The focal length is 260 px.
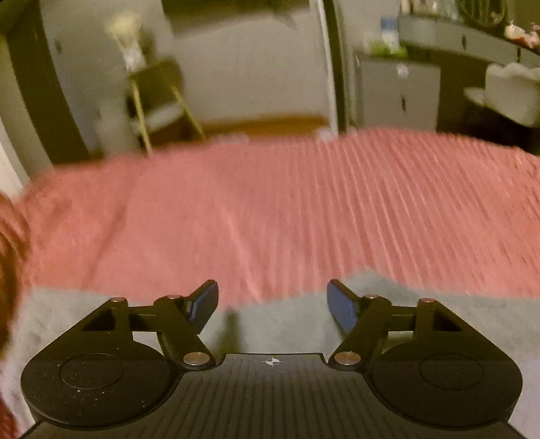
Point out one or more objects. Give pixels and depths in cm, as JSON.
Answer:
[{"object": "pink-ribbed bed", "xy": [305, 208], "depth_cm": 26.3}]

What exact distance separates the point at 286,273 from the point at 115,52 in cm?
219.1

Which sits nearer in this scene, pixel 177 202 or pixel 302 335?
pixel 302 335

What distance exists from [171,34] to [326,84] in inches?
45.57

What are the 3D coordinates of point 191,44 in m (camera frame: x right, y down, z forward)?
(-0.546, -1.216, 1.434)

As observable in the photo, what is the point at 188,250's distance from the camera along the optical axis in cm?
24.5

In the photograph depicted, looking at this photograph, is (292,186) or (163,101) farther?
(163,101)

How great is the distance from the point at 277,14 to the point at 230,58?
44.9cm

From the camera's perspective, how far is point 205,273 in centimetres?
22.0

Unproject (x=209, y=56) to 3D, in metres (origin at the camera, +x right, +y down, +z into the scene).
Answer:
(-0.422, -1.127, 1.495)

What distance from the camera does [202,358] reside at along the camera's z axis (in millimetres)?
62

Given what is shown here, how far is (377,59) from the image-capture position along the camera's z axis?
0.956 metres

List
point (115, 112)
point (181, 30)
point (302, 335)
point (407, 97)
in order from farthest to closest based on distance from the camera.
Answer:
point (115, 112) > point (181, 30) > point (407, 97) > point (302, 335)

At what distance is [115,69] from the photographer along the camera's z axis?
1.528 meters

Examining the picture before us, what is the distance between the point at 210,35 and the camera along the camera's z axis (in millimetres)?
1385

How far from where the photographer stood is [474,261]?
0.577 ft

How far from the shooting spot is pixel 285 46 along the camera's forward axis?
138.8cm

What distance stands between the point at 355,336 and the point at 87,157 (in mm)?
2935
